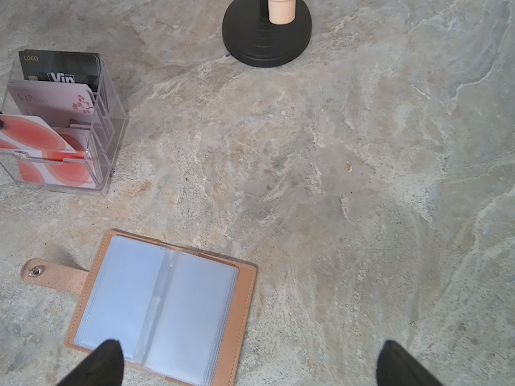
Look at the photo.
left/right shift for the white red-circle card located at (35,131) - 189 millimeters left
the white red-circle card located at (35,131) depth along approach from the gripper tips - 189 millimeters
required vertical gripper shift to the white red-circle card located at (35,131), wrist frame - 11 millimeters up
